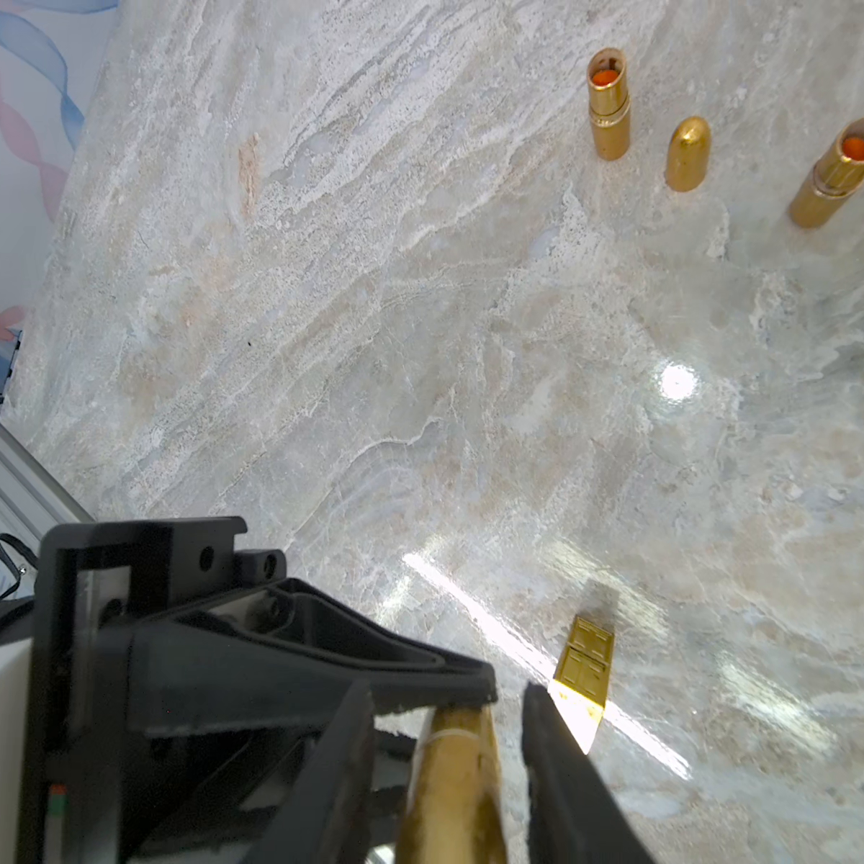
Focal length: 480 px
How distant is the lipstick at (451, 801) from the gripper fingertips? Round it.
Roughly 2 centimeters.
